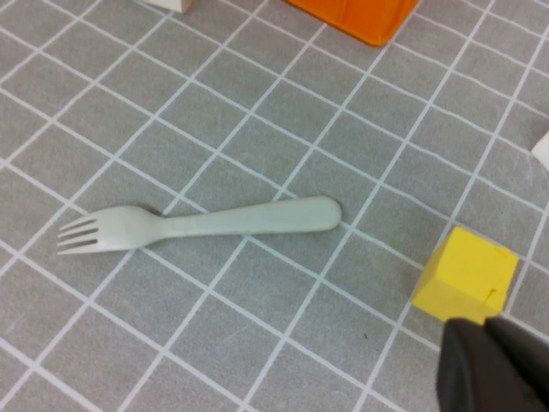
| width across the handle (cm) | 1.6 |
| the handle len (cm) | 9.9 |
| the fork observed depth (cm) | 27.5 |
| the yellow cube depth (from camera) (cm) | 25.6 |
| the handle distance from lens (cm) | 29.7 |
